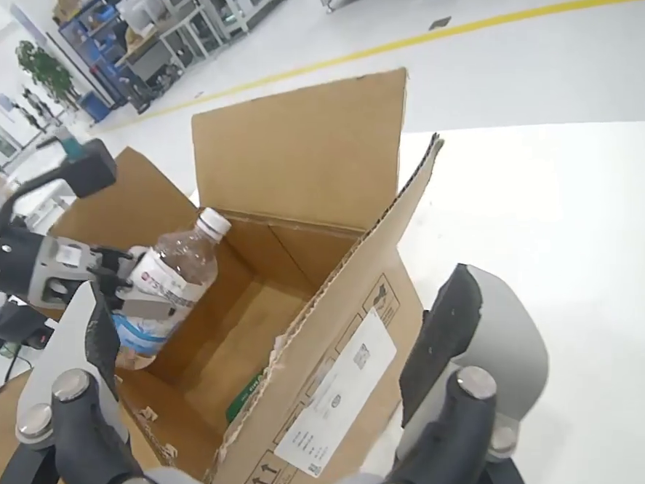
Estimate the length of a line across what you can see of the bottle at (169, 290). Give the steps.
True size ~ 6.6 cm
Edges: (136, 265), (192, 308)
Size in the image = sqrt((192 - 136)**2 + (308 - 265)**2) = 71 px
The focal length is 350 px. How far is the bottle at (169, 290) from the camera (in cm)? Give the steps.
Depth = focal length * true size / size in the image = 350 * 6.6 / 71 = 32.5 cm
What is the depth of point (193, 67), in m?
4.993
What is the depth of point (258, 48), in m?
3.819
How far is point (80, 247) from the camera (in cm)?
32.6
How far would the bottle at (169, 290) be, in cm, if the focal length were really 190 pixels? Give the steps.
Depth = focal length * true size / size in the image = 190 * 6.6 / 71 = 17.7 cm
